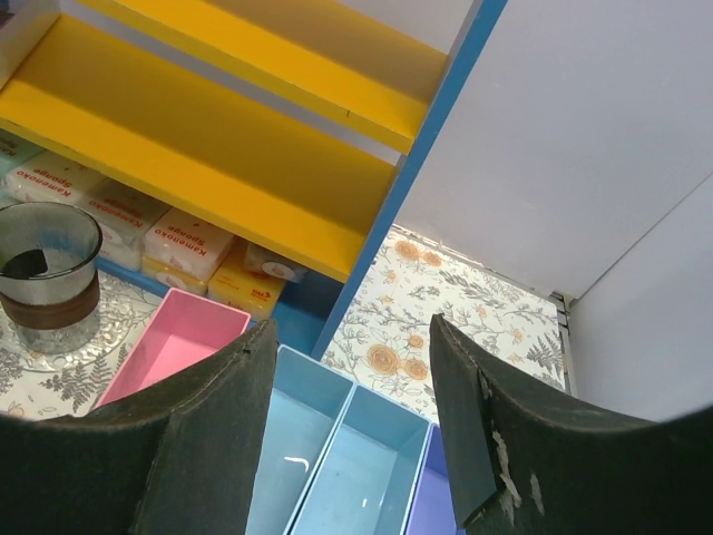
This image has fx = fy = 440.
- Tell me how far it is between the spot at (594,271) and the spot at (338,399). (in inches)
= 19.2
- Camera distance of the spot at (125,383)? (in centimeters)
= 33.9
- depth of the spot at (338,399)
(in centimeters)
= 40.0
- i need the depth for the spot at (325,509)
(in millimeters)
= 366
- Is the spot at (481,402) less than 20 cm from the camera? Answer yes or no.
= Yes.
